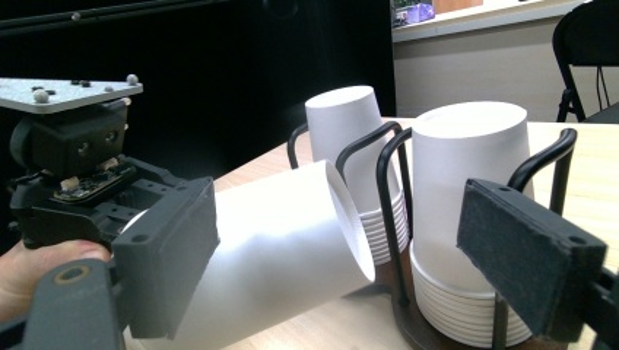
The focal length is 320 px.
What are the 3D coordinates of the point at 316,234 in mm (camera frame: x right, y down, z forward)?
(3, 21, 117)

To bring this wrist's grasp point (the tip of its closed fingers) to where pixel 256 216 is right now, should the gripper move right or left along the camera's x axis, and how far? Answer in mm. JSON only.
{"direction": "left", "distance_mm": 29}

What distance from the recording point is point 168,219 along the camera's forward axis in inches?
2.90

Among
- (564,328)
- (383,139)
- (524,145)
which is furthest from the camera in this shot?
(383,139)

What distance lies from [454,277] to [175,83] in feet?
4.085

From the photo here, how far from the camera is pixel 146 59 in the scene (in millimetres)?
1120

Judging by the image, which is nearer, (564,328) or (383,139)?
(564,328)

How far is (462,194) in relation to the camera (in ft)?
0.508

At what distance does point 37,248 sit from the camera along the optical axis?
163 millimetres

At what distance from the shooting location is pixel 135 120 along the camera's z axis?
110.8 centimetres

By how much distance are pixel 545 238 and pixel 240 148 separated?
1.409 meters

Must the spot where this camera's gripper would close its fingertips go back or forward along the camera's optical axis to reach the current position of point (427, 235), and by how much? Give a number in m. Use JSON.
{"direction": "forward", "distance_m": 0.070}

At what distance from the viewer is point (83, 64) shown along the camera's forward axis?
1.003 meters

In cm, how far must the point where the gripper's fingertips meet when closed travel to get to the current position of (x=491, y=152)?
8.2

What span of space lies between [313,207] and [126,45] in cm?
122.5

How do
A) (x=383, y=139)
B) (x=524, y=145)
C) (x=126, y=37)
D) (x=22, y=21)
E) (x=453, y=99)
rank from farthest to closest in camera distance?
(x=453, y=99)
(x=126, y=37)
(x=22, y=21)
(x=383, y=139)
(x=524, y=145)

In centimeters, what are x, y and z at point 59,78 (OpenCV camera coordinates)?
(-76.5, -30.1, 96.7)

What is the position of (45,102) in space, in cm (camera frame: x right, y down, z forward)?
(-12.7, -3.5, 15.2)

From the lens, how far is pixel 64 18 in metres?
0.957

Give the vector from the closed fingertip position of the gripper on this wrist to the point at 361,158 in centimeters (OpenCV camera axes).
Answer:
(3.0, -2.1, 11.9)

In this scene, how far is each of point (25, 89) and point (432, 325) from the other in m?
0.274

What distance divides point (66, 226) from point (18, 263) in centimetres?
3.4

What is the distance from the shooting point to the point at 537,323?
6.4cm

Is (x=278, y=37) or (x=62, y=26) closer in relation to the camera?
(x=62, y=26)

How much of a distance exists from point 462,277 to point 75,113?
0.746 ft

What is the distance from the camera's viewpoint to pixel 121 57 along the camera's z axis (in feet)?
3.502
